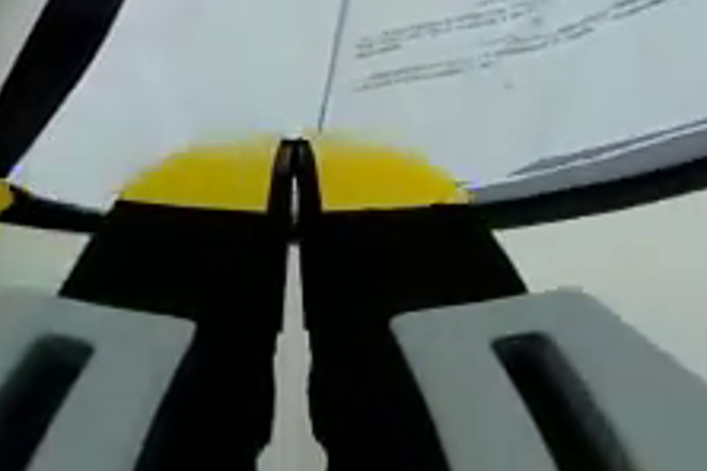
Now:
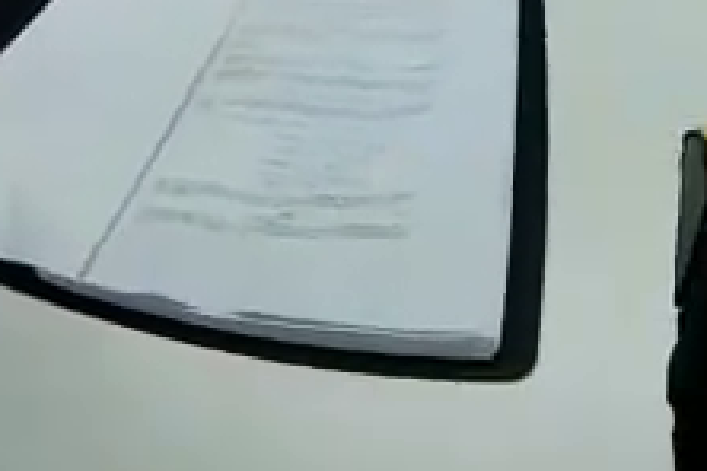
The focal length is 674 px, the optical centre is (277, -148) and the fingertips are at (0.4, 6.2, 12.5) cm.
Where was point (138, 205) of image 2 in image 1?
[343, 81]
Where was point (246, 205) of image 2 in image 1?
[476, 30]
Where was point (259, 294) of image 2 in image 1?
[542, 133]
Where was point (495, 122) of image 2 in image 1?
out of view
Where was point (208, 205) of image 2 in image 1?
[429, 48]
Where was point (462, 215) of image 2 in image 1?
out of view
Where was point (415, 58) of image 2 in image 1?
out of view
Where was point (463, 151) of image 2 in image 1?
out of view
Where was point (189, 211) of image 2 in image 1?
[408, 65]
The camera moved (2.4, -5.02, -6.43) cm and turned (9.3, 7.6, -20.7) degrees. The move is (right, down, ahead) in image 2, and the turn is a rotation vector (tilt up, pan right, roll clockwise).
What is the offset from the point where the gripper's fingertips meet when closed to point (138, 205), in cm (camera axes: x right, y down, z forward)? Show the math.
Same point in image 1: (343, 81)
Lens distortion: too large to triangulate
Depth by eye ≈ 29.6 cm
Right of the camera ≈ -6.9 cm
Down from the camera ≈ 17.5 cm
From the fingertips = (right, down, depth) − fingertips = (-6.9, 17.5, 29.6) − (0.4, 6.2, 12.5) = (-7.3, 11.3, 17.1) cm
Would closing now pinch that exact spot? no
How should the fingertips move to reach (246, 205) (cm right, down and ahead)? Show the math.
Same point in image 1: (476, 30)
Lens distortion: too large to triangulate
Depth by eye ≈ 28.5 cm
Right of the camera ≈ -1.5 cm
Down from the camera ≈ 16.6 cm
From the fingertips = (right, down, depth) − fingertips = (-1.5, 16.6, 28.5) − (0.4, 6.2, 12.5) = (-1.9, 10.4, 16.0) cm
Would closing now pinch that exact spot? no
